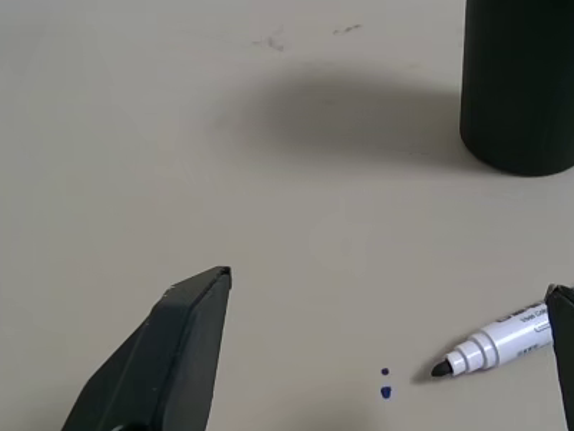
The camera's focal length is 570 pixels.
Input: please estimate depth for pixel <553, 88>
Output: 0.204 m
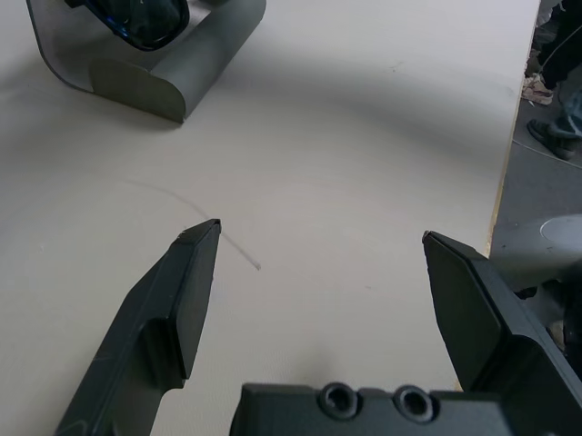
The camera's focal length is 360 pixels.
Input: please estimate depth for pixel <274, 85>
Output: 0.264 m
